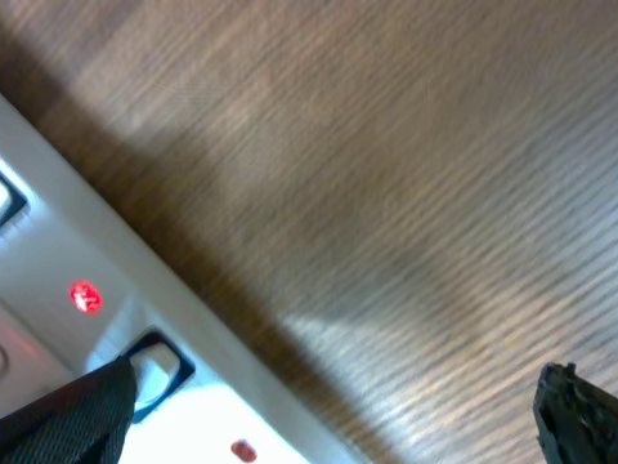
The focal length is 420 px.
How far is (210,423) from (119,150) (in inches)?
2.85

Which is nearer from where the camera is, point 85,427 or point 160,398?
point 85,427

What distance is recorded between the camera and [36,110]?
0.111m

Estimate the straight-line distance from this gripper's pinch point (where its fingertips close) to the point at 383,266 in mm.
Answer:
32

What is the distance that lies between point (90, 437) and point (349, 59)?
95mm

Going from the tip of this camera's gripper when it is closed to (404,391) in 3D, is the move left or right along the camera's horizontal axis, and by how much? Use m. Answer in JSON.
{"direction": "right", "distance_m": 0.021}

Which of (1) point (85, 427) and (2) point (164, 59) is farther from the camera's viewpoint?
(2) point (164, 59)

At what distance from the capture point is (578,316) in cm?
10.2

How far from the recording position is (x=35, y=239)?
9.7 cm

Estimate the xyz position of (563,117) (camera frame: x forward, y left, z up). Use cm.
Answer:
(9.0, -5.8, 2.6)

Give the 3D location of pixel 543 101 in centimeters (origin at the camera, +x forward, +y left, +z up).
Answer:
(9.0, -5.3, 2.9)

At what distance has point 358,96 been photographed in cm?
9.7

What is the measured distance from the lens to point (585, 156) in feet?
0.302

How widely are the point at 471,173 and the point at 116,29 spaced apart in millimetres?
91

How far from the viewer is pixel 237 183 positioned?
107 mm

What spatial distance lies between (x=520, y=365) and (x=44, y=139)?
13.8cm

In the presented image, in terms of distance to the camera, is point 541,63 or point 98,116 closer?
point 541,63

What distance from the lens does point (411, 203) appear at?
0.333 ft

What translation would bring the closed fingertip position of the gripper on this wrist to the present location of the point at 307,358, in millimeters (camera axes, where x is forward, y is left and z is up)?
(24, 6, -1)

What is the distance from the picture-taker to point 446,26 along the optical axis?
89 mm

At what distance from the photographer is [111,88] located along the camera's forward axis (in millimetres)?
106

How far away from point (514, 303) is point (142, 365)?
0.093 meters

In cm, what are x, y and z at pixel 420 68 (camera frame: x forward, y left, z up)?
(9.3, -2.5, 3.7)

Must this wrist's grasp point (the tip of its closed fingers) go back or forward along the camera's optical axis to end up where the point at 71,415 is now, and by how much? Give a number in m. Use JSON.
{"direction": "back", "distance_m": 0.019}
